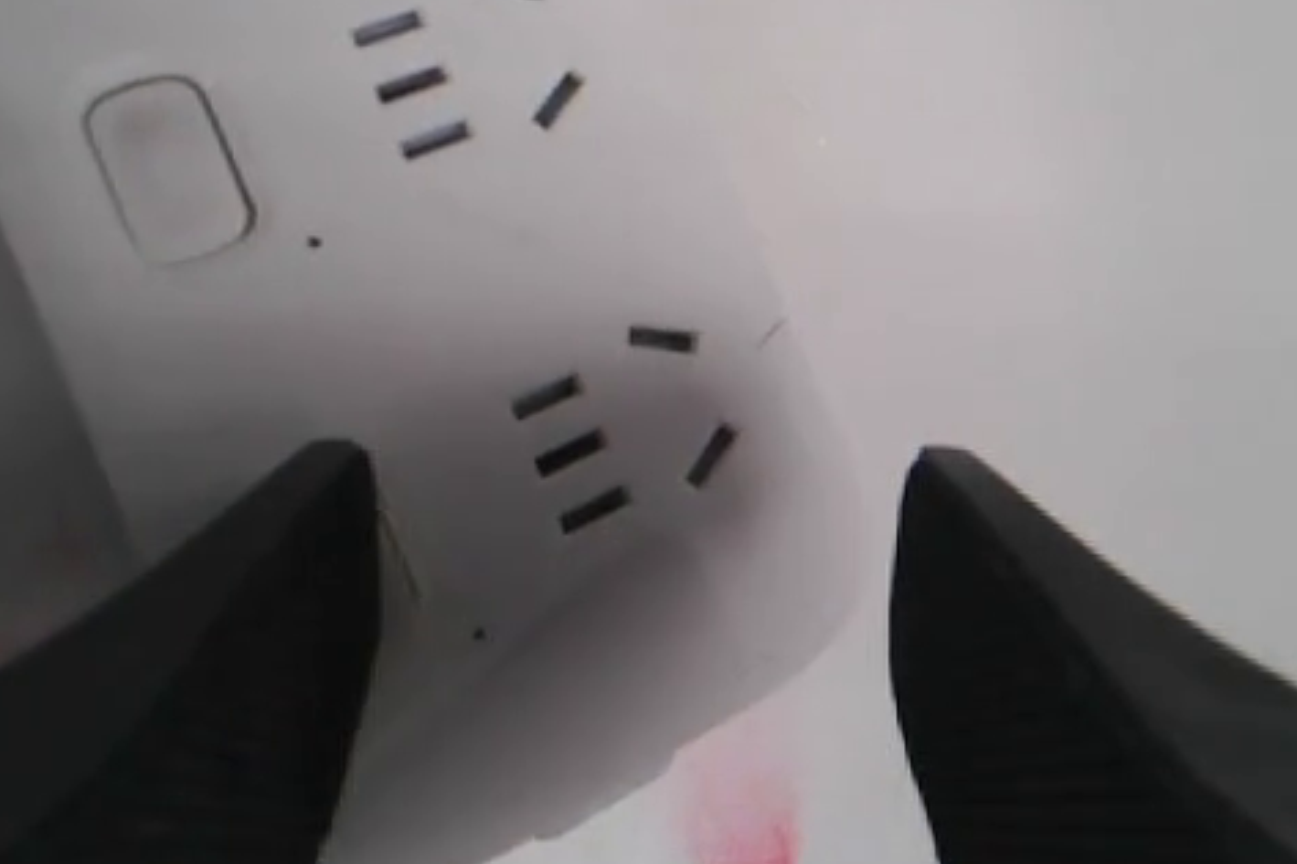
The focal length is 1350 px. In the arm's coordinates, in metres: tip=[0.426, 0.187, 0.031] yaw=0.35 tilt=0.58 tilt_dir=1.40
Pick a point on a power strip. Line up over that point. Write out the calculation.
Power strip: pixel (571, 322)
Where the gripper would land: (572, 585)
Gap right in the image ≈ 0.000 m
Gap up in the image ≈ 0.027 m
Image right, in the arm's axes = (cos(yaw), sin(yaw)) = (cos(0.35), sin(0.35)) = (0.939, 0.343)
Image up, in the arm's axes = (-sin(yaw), cos(yaw)) = (-0.343, 0.939)
Move = gap right · image right + gap up · image up = 0.000 · (0.939, 0.343) + 0.027 · (-0.343, 0.939) = (-0.009, 0.025) m
New position = tip + move = (0.426, 0.187) + (-0.009, 0.025) = (0.417, 0.212) m
Distance to move = √((-0.009)² + 0.025²) = 0.027 m
Lined up to begin with (within 0.02 m)? 0.027 ≥ 0.02, so no
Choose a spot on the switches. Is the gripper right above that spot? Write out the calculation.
Switches: pixel (171, 168)
Where the gripper would land: (572, 585)
Gap right in the image ≈ -0.041 m
Gap up in the image ≈ 0.040 m
Image right, in the arm's axes = (cos(yaw), sin(yaw)) = (cos(0.35), sin(0.35)) = (0.939, 0.343)
Image up, in the arm's axes = (-sin(yaw), cos(yaw)) = (-0.343, 0.939)
Move = gap right · image right + gap up · image up = -0.041 · (0.939, 0.343) + 0.040 · (-0.343, 0.939) = (-0.052, 0.023) m
New position = tip + move = (0.426, 0.187) + (-0.052, 0.023) = (0.374, 0.210) m
Distance to move = √((-0.052)² + 0.023²) = 0.057 m
Lined up (within 0.02 m)? 0.057 ≥ 0.02, so no
